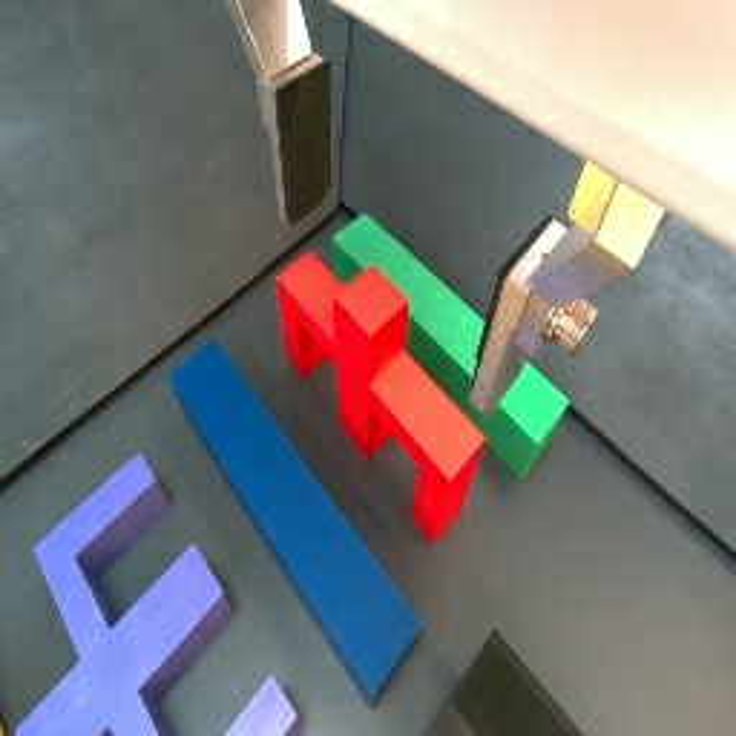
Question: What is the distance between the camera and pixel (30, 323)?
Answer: 0.304 m

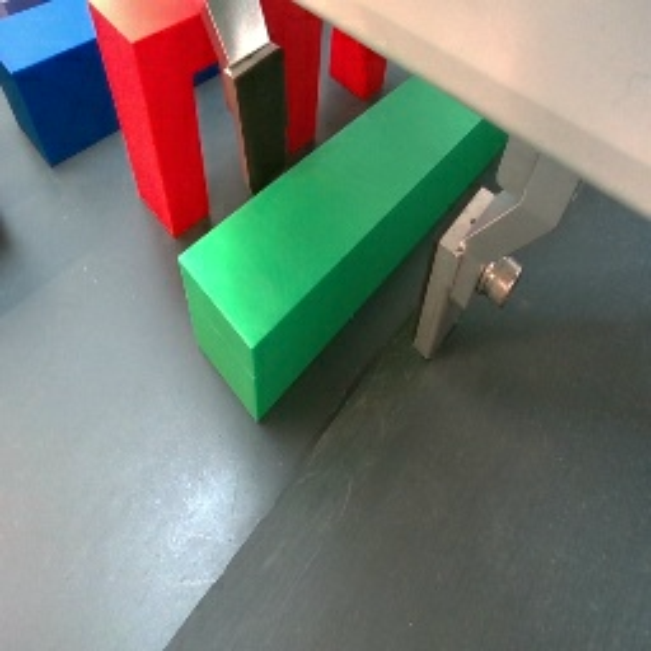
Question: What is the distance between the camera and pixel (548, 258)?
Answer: 0.138 m

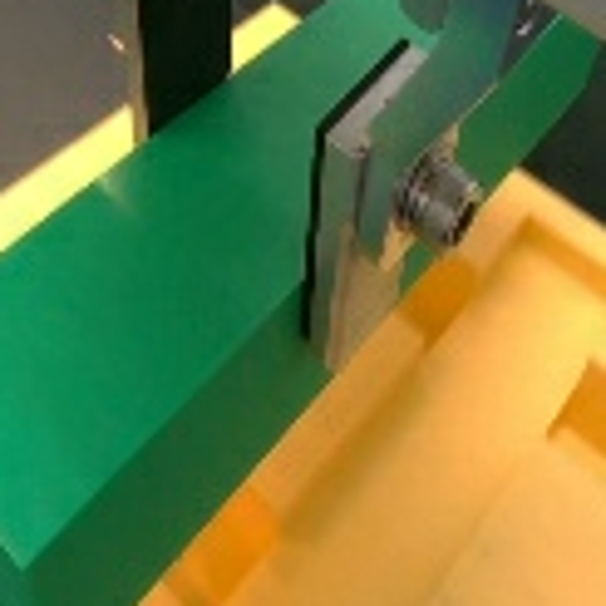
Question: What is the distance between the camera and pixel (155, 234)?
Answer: 0.124 m

